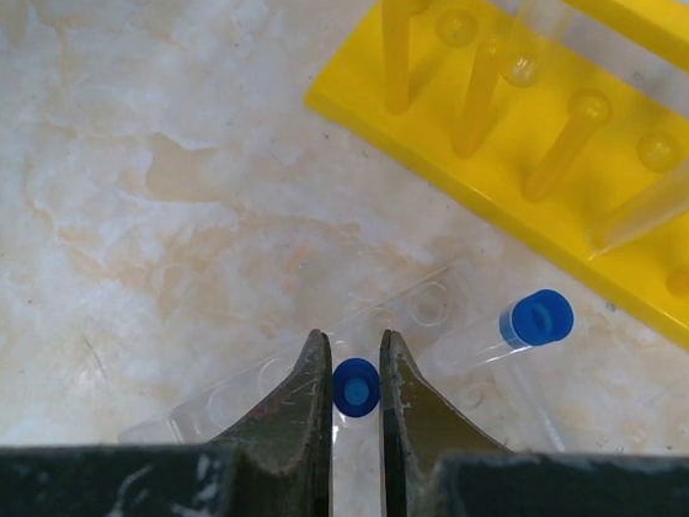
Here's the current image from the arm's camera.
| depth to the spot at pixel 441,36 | 218 mm. |
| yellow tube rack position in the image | 644,230 |
